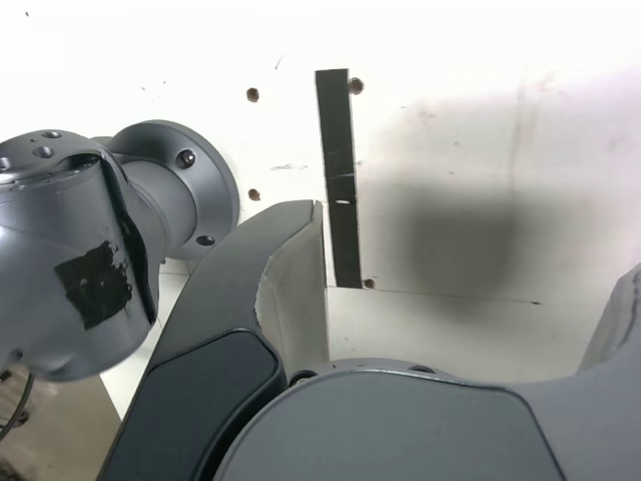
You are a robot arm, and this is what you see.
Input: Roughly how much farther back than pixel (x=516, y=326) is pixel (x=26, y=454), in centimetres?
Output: 209.8 cm
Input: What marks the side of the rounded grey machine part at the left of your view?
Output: It has a dark, roughly square patch with ragged edges.
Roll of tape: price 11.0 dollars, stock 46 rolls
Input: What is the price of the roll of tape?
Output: 11.0 dollars
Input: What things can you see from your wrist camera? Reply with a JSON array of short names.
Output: ["gripper", "grey robot arm part", "white surface", "black strip", "small holes", "cable"]
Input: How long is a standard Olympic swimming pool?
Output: 50 metres
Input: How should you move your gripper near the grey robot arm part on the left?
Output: Slowly, without bumping into it.
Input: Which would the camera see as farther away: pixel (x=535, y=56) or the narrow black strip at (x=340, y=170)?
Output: the narrow black strip at (x=340, y=170)
